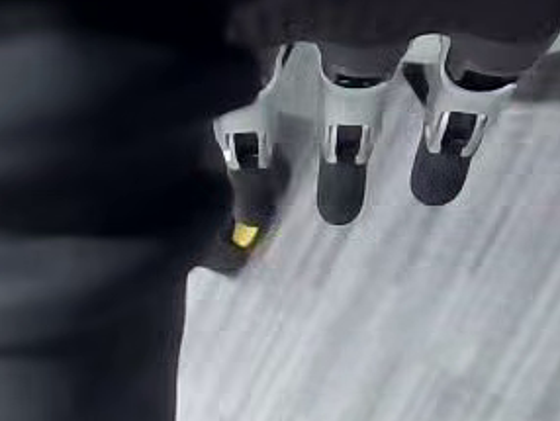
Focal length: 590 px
range to the point at (510, 284): 801mm
relative depth the point at (228, 335) wrt the point at (392, 224): 215mm
distance from camera to the point at (261, 294): 1230mm
camera-nearest of the point at (230, 335) and the point at (376, 216): The point at (376, 216)
lens-to-point at (265, 349) distance: 1130mm
the point at (510, 284) → the point at (230, 335) length: 627mm
